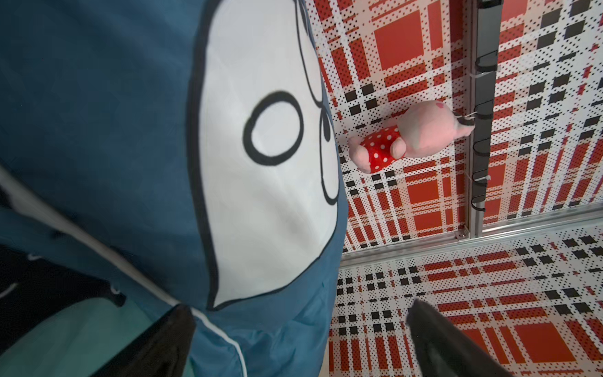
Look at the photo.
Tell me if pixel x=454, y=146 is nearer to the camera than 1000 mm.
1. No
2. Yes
2.
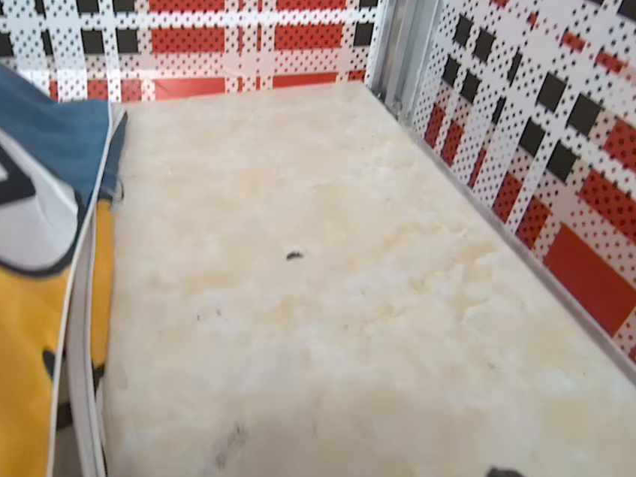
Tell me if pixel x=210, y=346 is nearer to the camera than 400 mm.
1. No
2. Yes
2.
